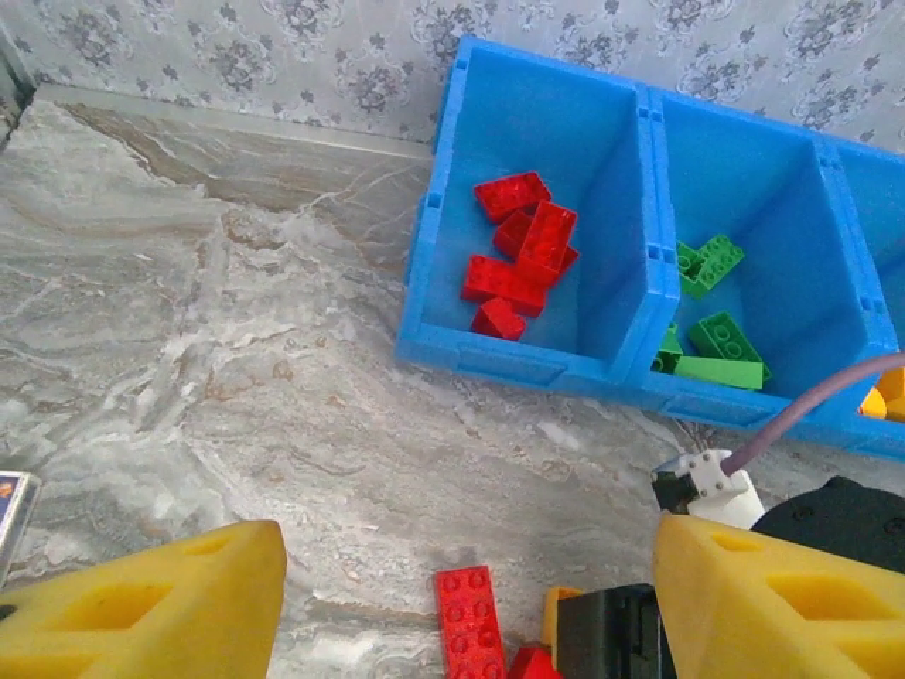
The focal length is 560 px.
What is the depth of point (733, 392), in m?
0.380
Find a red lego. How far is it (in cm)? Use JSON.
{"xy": [491, 279], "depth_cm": 42.4}
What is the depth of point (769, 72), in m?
0.468
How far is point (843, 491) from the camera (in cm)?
18.2
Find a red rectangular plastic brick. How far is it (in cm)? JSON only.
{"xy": [542, 253], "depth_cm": 42.0}
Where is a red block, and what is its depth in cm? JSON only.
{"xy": [470, 628], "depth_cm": 31.2}
